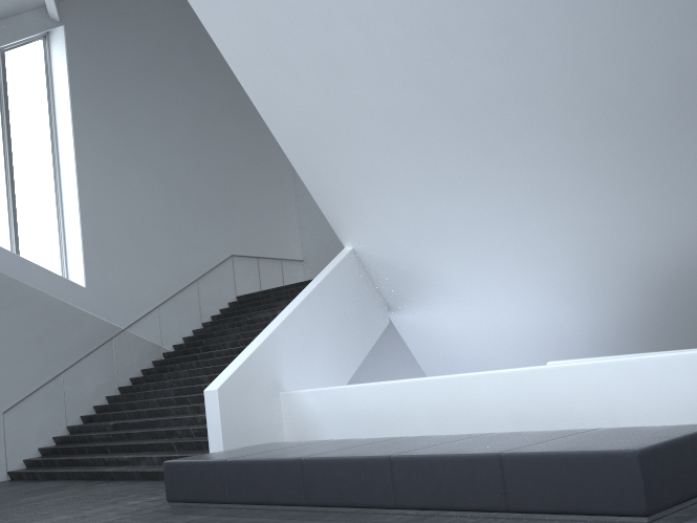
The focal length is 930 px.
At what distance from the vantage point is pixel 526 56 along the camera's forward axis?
37.0 feet

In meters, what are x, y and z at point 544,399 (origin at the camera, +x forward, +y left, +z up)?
(11.06, -2.35, -1.66)

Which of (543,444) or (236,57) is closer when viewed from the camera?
(543,444)

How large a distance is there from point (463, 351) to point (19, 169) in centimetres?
1018

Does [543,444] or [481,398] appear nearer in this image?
[543,444]

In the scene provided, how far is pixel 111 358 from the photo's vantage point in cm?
2052

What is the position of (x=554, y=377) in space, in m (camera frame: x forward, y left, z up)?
(10.95, -2.46, -1.38)

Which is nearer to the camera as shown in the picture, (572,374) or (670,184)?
(572,374)

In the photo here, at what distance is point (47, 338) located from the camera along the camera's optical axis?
19121 mm

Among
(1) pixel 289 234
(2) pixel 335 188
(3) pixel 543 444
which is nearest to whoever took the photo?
(3) pixel 543 444

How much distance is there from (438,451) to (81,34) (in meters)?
16.7

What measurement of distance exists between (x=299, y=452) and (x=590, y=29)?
564cm

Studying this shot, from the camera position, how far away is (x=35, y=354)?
61.6ft

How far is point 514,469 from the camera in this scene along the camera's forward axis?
6.76 meters

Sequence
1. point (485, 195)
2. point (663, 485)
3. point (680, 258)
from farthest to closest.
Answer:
point (485, 195) > point (680, 258) > point (663, 485)

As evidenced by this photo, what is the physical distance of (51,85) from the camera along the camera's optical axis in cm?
2096

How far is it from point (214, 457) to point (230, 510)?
2.26ft

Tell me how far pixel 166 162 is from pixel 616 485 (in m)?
18.5

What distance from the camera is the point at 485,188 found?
46.5ft

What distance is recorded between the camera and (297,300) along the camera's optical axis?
16.1 meters

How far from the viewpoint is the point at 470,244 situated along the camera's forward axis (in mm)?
15877

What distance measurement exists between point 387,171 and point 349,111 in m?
1.37

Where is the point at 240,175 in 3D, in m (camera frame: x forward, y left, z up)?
(25.65, 2.95, 2.36)
